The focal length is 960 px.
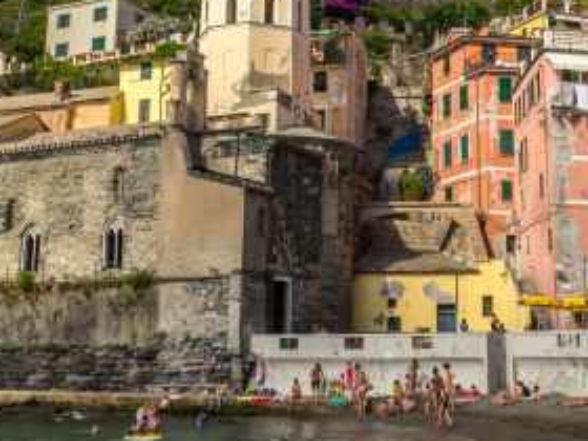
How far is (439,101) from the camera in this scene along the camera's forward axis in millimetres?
50058

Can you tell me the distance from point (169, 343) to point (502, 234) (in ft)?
54.8

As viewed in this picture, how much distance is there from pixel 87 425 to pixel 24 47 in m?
52.0

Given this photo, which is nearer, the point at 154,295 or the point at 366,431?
the point at 366,431

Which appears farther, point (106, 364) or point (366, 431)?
point (106, 364)

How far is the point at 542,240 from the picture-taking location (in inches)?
1500

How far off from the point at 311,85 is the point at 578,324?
72.4 ft

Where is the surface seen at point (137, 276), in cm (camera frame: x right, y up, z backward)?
(-578, -202, -3682)

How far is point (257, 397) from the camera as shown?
34.1 metres

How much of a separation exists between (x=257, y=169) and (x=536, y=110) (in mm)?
12009

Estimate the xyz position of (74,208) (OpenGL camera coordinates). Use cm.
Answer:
(-862, 52, -3905)

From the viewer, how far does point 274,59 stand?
4663 cm

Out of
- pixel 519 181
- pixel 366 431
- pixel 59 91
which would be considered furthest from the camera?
pixel 59 91

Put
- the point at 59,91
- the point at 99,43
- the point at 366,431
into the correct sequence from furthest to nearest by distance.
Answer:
the point at 99,43 → the point at 59,91 → the point at 366,431

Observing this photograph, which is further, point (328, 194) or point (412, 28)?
point (412, 28)

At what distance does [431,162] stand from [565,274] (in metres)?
17.7

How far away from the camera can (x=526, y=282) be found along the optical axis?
39648mm

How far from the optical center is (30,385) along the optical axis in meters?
38.9

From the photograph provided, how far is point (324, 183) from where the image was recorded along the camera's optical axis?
133ft

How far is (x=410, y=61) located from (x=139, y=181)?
31732 millimetres

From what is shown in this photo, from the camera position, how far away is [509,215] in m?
44.2

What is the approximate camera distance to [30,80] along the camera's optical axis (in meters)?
69.2

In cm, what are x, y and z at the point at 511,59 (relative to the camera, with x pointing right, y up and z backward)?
(1097, 810, -4712)
